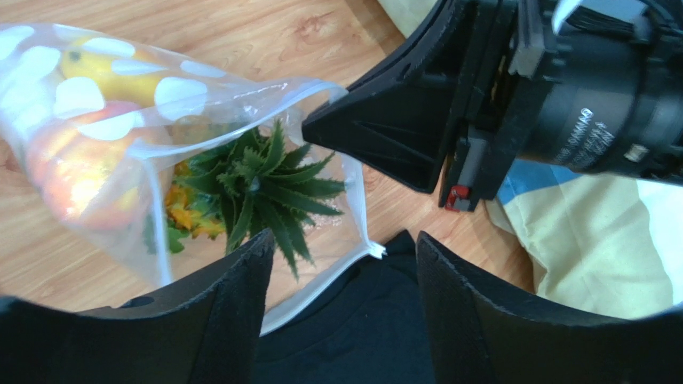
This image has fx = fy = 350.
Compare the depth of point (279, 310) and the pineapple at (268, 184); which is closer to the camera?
the pineapple at (268, 184)
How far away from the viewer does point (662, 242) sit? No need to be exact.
roughly 15 inches
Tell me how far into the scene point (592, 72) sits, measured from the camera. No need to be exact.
roughly 5 inches
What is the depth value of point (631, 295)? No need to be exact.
roughly 15 inches
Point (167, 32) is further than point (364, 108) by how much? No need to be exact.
roughly 7 inches
